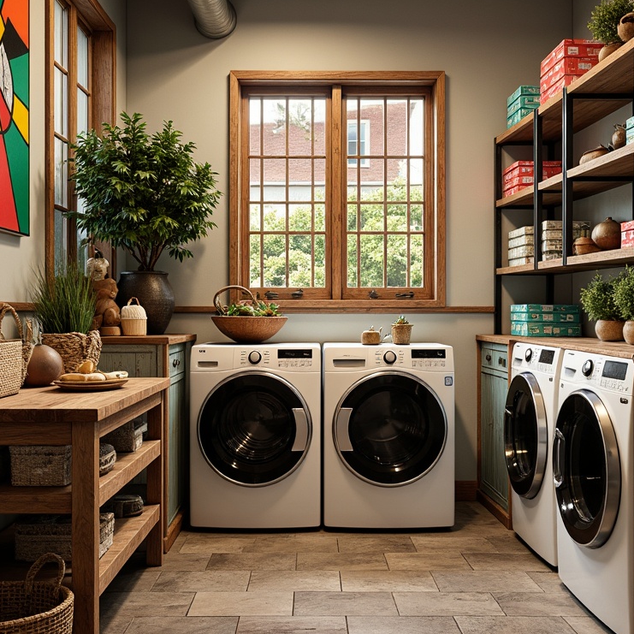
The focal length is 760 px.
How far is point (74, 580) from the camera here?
210cm

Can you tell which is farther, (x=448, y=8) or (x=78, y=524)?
(x=448, y=8)

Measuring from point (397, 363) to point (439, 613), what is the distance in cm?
126

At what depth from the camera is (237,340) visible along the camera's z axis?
12.4 ft

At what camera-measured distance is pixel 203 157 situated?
423 centimetres

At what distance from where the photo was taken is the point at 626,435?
7.63ft

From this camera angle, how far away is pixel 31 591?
2091 millimetres

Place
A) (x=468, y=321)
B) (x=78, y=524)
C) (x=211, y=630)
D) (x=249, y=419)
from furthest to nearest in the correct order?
(x=468, y=321)
(x=249, y=419)
(x=211, y=630)
(x=78, y=524)

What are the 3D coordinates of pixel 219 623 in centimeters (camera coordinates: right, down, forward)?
(-32, 100, 254)

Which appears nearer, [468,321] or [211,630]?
[211,630]

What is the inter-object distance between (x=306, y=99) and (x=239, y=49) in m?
0.47

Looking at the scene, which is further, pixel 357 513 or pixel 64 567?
pixel 357 513

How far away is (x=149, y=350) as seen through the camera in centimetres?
334

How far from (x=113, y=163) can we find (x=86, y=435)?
1.61 meters

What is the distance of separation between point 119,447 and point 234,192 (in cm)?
183

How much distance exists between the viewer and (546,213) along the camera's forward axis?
4.29 metres

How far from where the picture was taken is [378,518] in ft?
12.0

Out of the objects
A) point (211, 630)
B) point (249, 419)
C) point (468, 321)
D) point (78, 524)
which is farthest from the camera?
point (468, 321)

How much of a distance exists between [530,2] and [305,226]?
5.91ft

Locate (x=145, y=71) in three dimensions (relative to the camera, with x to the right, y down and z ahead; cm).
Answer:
(-96, -138, 423)

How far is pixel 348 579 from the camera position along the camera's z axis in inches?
117

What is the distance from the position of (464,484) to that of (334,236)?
1.57m

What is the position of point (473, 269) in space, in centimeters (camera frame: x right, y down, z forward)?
(88, -27, 431)
